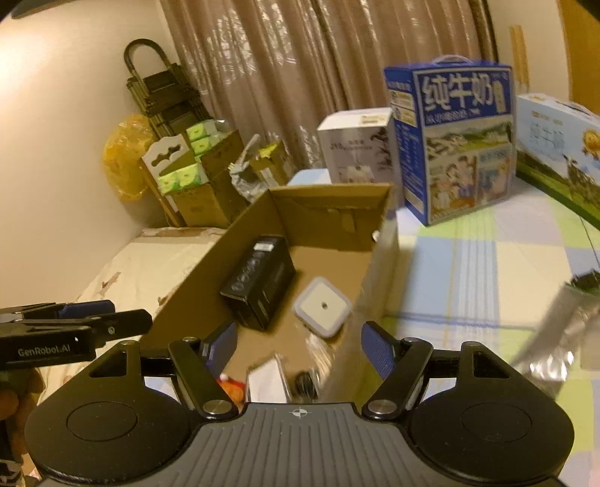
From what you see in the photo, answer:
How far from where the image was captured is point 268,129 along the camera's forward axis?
1671 millimetres

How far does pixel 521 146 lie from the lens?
449 mm

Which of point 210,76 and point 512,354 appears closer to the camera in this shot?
point 512,354

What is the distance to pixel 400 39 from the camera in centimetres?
102.6

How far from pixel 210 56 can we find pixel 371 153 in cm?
167.4

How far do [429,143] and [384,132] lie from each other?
88mm

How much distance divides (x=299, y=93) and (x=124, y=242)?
4.542 ft

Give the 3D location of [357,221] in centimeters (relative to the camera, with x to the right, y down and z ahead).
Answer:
(9.1, -5.9, 43.3)

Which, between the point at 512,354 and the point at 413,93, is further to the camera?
the point at 413,93

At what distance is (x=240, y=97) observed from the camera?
5.186 ft

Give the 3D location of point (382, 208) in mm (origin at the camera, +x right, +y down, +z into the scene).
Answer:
(121, -76, 396)

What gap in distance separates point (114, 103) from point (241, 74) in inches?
32.59

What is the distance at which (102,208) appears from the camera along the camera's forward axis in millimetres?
1332

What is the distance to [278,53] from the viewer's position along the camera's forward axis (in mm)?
1286

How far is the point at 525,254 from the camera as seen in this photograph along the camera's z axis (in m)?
0.354

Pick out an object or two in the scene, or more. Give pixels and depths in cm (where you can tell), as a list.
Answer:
- silvery bag (555, 337)
- white square container (323, 307): 35.3 cm
- open cardboard box (188, 300): 33.5 cm
- black carton (259, 289): 38.3 cm

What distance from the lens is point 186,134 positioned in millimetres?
1437

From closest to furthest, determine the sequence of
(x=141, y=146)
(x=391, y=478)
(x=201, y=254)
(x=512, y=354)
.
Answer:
1. (x=391, y=478)
2. (x=512, y=354)
3. (x=201, y=254)
4. (x=141, y=146)
